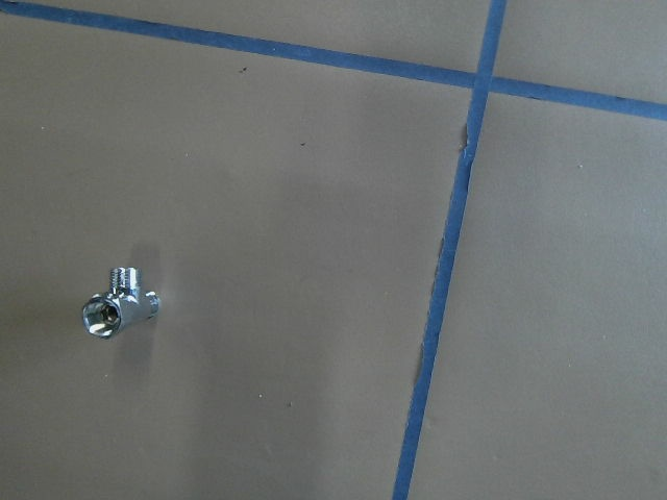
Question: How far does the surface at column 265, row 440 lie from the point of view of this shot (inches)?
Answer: 13.1

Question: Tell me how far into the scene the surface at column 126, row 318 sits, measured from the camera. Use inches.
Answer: 11.4

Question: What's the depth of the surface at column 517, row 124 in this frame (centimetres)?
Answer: 31.8

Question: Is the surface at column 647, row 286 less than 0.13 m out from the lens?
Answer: no

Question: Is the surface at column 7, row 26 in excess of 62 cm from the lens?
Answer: no

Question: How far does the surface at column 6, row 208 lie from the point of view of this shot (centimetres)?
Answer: 34.2

